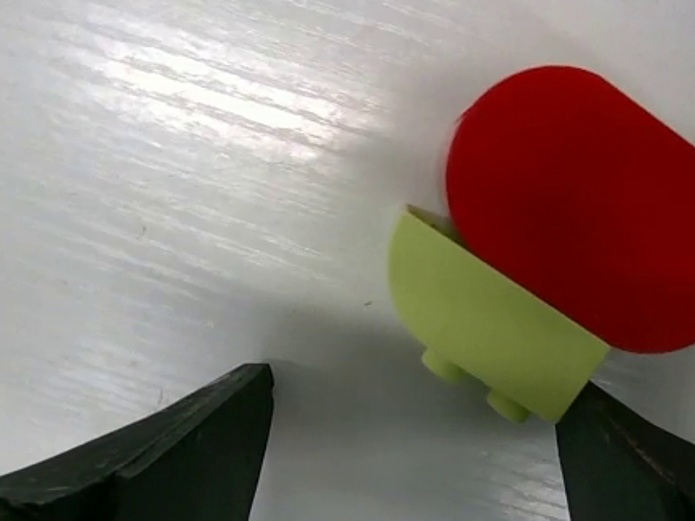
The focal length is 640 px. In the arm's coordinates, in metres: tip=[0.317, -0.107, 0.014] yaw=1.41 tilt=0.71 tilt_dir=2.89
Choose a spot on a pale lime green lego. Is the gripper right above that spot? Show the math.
Pale lime green lego: pixel (484, 328)
Spot straight below the gripper: (408, 380)
Gap right in the picture ~ 0.014 m
Gap up in the picture ~ 0.018 m
Picture right, in the arm's axes = (cos(yaw), sin(yaw)) = (cos(1.41), sin(1.41)) = (0.160, 0.987)
Picture up, in the arm's axes = (-sin(yaw), cos(yaw)) = (-0.987, 0.160)
Move = gap right * picture right + gap up * picture up = 0.014 * (0.160, 0.987) + 0.018 * (-0.987, 0.160) = (-0.016, 0.017) m
New position = tip + move = (0.317, -0.107) + (-0.016, 0.017) = (0.301, -0.090) m
Length of the move = sqrt((-0.016)**2 + 0.017**2) = 0.023 m
Lined up (within 0.02 m)? 0.023 >= 0.02, so no
